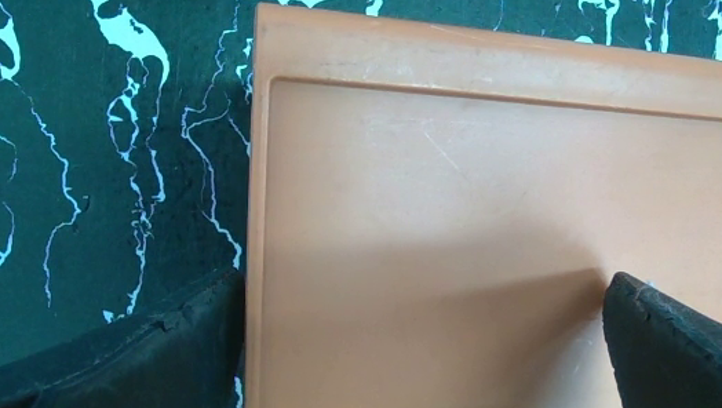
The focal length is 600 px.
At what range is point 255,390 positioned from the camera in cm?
13.2

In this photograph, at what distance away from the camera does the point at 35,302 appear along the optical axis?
262mm

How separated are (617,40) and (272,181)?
0.23 metres

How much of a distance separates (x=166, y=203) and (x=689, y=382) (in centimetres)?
22.2

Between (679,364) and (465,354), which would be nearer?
(679,364)

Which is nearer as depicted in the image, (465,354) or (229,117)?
(465,354)

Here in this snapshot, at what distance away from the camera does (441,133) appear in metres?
0.13

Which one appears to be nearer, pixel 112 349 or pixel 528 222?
pixel 112 349

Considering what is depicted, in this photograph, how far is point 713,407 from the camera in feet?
0.28

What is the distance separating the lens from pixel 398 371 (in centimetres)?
13.7

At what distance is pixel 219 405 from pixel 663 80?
12.7cm

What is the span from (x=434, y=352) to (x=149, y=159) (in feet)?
0.57

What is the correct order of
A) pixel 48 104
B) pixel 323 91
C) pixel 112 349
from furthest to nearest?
pixel 48 104 > pixel 323 91 > pixel 112 349

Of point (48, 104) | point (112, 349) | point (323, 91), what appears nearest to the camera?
point (112, 349)

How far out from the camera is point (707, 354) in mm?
89

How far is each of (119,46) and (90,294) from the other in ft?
0.34

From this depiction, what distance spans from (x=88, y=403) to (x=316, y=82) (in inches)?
2.79

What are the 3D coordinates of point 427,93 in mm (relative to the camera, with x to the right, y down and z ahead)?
(15, -24, 129)

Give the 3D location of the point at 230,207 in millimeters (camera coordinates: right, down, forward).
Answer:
(-56, 2, 270)

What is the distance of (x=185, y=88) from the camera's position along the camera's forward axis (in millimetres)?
263

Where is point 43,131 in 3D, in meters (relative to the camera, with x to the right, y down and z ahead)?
(-0.127, -0.029, 0.257)

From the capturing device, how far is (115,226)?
0.26 meters

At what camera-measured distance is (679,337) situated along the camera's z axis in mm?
99
